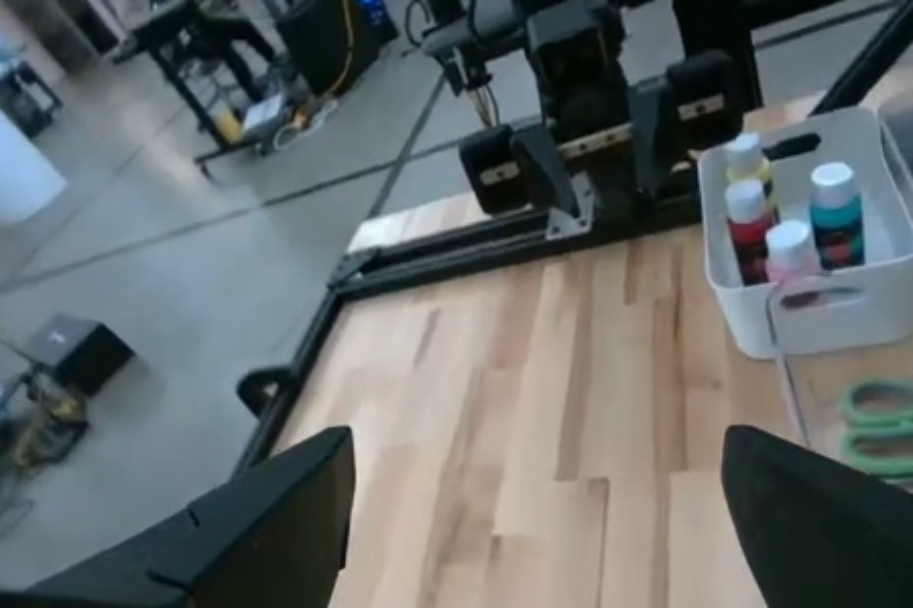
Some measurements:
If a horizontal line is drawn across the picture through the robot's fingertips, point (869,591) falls below it.
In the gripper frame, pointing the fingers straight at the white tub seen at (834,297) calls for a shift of 222 mm right and 69 mm down.
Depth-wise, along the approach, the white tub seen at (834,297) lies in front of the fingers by 320 mm.
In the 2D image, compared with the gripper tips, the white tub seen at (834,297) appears higher.
